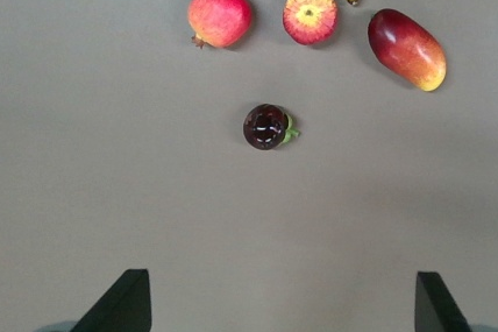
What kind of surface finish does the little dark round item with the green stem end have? Smooth and glossy
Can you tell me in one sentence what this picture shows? Several fruits, or fruit-like models, lie on a plain grey surface, with two dark gripper tips showing at the bottom edge.
To pick up the small dark round fruit near (265,127), how wide is it across in m? Leave out the unit. 0.07
Would you say the red-yellow mango near (407,50) is wider than 0.14 m? Return a boolean. false
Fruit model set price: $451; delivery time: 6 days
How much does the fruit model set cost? $451
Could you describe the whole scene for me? A plain grey surface holds a few fruit-like items, mostly red ones grouped along the top and a dark, shiny round one with a green end nearer the middle. Some of the items at the top are cut off by the edge of the photo. Two dark gripper tips poke in from the bottom left and bottom right, and the space between them is empty.
